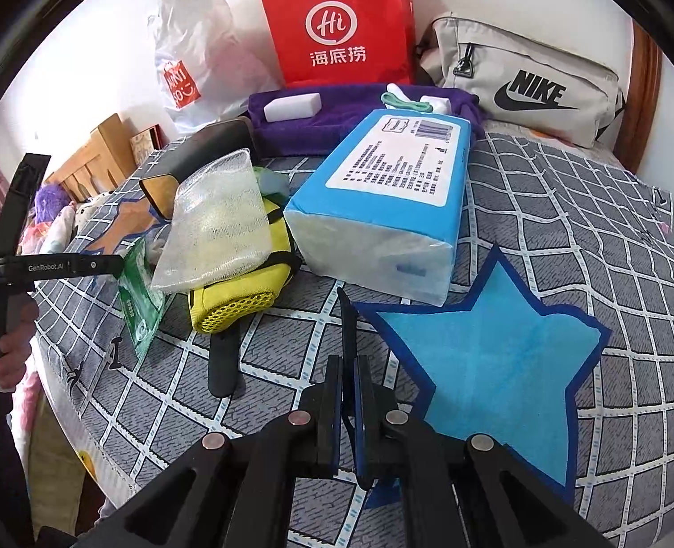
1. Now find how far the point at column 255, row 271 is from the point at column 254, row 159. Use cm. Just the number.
20.3
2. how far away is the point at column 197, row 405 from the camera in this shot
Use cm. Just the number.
13.5
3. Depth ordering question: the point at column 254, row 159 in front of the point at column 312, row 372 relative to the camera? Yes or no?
no
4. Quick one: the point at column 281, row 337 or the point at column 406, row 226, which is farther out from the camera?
point at column 281, row 337
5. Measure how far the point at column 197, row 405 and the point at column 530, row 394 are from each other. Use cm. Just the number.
18.7
